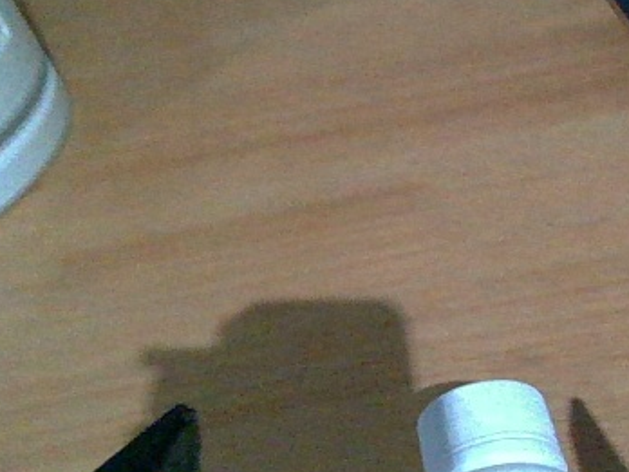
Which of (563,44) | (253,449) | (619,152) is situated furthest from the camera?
(563,44)

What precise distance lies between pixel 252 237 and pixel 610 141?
0.392ft

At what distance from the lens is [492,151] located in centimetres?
23.5

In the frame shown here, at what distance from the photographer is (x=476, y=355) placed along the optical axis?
0.18 m

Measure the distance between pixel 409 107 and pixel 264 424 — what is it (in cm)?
13.3

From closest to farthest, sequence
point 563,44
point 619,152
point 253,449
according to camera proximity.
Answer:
1. point 253,449
2. point 619,152
3. point 563,44

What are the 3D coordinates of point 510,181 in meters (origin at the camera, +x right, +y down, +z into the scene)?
(0.062, -0.017, 0.222)

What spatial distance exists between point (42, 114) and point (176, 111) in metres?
0.05

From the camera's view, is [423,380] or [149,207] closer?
[423,380]

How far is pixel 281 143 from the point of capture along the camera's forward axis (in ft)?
0.84

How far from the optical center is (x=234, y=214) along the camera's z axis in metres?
0.23

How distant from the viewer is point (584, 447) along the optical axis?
0.15 m

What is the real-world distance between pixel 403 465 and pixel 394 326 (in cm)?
4.1

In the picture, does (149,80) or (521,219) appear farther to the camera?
(149,80)

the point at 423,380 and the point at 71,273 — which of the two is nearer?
the point at 423,380

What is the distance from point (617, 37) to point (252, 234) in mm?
163

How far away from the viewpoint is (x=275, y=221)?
0.749ft

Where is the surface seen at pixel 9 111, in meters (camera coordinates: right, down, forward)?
(-0.101, -0.042, 0.258)

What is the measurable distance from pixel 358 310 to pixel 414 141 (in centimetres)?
7.5

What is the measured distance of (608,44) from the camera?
10.56 inches

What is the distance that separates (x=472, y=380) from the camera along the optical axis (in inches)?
6.83

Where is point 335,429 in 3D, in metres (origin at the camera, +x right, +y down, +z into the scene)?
(0.005, 0.047, 0.172)

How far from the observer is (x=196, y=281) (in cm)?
21.6
